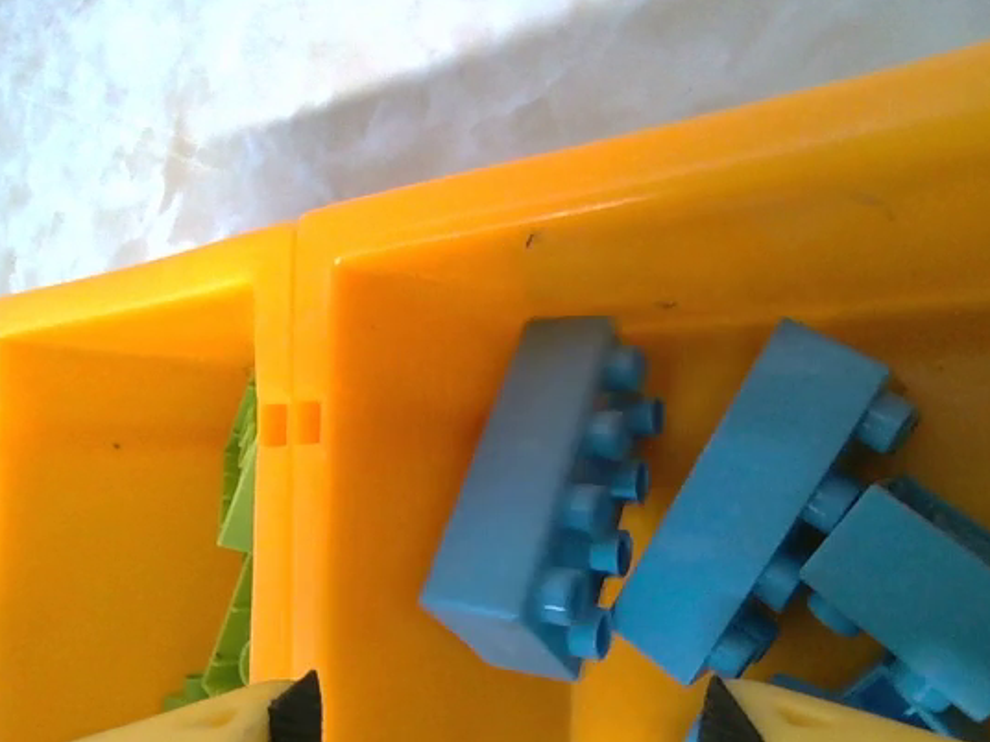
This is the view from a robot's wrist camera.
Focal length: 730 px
Someone faces the lens and wants the light-blue lego @ column 970, row 617. Starting from the blue lego @ column 534, row 539, which way should they reach, their left or right?
=> Left.
If a cloth is pulled across the picture starting from the right edge, which gets covered first: the light-blue lego @ column 970, row 617 or the blue lego @ column 534, row 539?
=> The light-blue lego.
